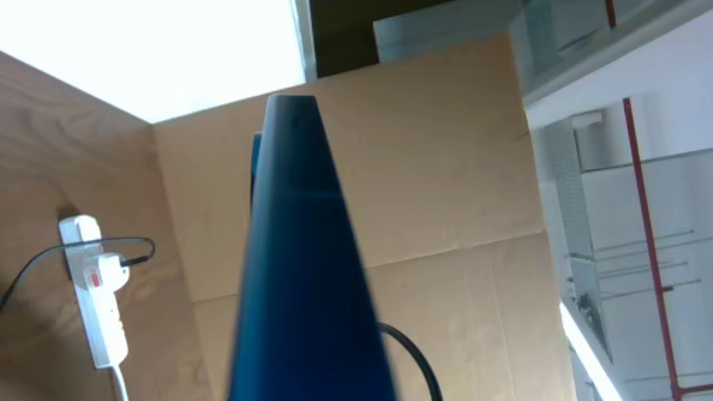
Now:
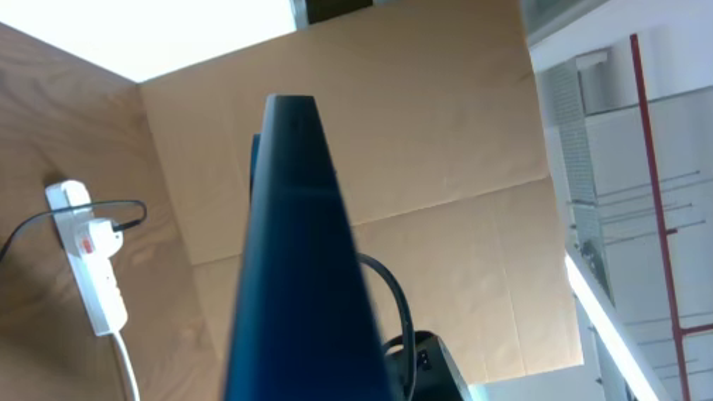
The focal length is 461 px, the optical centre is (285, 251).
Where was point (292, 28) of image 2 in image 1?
[302, 81]
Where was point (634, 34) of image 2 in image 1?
[627, 98]
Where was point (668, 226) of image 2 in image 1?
[664, 283]
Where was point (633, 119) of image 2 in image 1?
[627, 177]
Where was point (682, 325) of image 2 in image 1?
[681, 384]
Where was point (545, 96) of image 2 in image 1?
[543, 152]
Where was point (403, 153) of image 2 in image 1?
[403, 202]
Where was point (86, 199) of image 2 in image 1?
[97, 235]
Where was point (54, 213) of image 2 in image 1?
[66, 247]
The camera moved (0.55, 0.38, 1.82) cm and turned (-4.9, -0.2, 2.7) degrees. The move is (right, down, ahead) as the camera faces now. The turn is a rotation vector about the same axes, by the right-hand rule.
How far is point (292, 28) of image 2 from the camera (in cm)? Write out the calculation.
In image 1: (302, 81)
Lens distortion: small
Without the rotation = (302, 81) rotated by (4.9, 0.2, -2.7) degrees = (295, 34)
Disparity in y = 34 − 28 = 6 px, too small to triangulate
Depth by eye ≈ 90.0 cm
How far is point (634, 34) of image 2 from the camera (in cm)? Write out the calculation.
In image 1: (627, 98)
Lens distortion: small
Without the rotation = (627, 98) rotated by (4.9, 0.2, -2.7) degrees = (633, 36)
Disparity in y = 36 − 34 = 2 px, too small to triangulate
Depth by eye ≈ 259.2 cm
